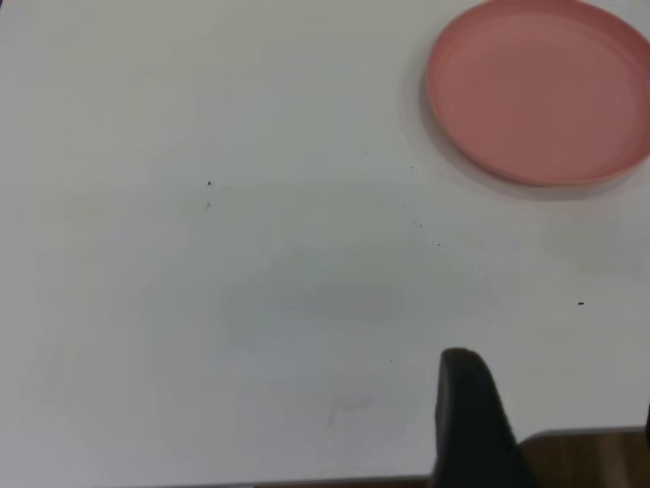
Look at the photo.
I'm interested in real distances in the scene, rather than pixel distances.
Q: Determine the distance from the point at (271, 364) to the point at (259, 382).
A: roughly 0.6 in
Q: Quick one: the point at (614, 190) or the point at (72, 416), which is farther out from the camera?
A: the point at (614, 190)
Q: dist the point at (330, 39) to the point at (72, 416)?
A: roughly 14.8 in
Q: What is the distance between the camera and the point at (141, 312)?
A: roughly 17.7 in
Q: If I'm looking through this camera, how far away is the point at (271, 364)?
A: roughly 17.1 in
